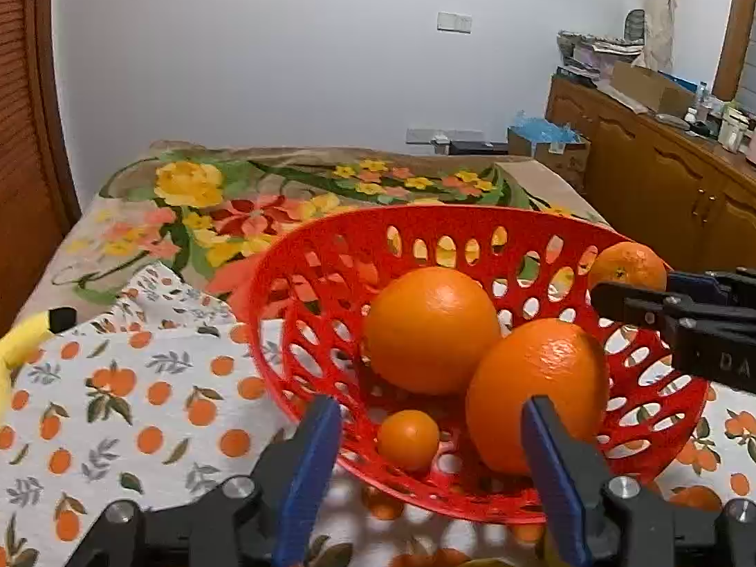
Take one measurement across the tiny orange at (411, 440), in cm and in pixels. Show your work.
Real span ≈ 3.3 cm
Opposite edges: (380, 424), (436, 454)
Span in the image = √((436 − 380)² + (454 − 424)²) = 64 px
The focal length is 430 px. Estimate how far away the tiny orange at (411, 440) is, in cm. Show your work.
Depth = focal length × real span / span in the image = 430 × 3.3 / 64 = 22.2 cm
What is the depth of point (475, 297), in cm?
24.9
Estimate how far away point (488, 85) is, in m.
2.00
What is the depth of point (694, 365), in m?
0.13
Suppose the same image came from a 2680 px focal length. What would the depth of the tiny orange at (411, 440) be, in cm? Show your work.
Depth = focal length × real span / span in the image = 2680 × 3.3 / 64 = 138.2 cm
